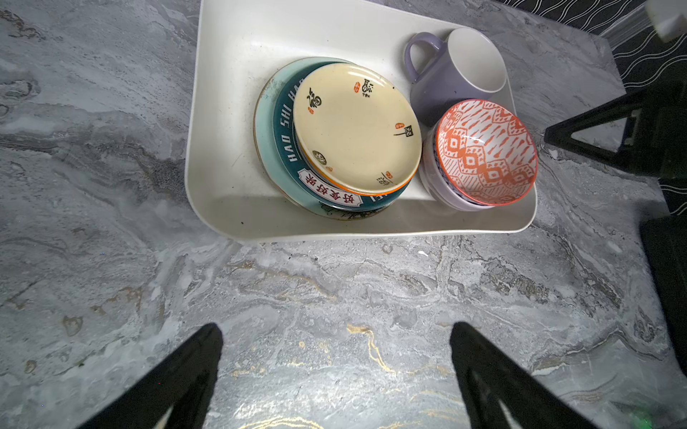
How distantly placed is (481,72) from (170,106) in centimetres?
36.9

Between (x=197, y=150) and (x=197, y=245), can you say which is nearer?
(x=197, y=150)

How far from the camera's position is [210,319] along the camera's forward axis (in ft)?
0.75

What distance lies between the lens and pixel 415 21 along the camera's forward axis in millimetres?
301

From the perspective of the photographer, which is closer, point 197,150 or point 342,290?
point 197,150

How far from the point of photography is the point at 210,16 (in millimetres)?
232

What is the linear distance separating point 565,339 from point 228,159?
50.0 cm

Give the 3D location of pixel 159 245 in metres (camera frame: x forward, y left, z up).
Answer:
(0.231, 0.172, -0.039)

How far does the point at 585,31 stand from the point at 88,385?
3.290ft

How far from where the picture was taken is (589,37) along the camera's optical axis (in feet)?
1.84

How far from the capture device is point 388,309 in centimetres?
27.9

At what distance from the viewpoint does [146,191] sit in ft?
0.78

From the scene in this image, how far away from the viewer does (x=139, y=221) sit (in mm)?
231

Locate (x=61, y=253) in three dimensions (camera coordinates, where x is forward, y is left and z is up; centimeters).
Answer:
(21.0, 24.3, -4.2)

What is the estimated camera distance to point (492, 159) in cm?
30.8

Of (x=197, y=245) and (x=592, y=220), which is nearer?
(x=197, y=245)

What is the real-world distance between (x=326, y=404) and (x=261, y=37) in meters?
0.40

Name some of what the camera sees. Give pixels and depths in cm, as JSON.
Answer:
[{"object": "green-rimmed plate", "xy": [284, 141], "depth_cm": 25.5}, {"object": "cream plate", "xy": [357, 126], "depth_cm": 28.3}]
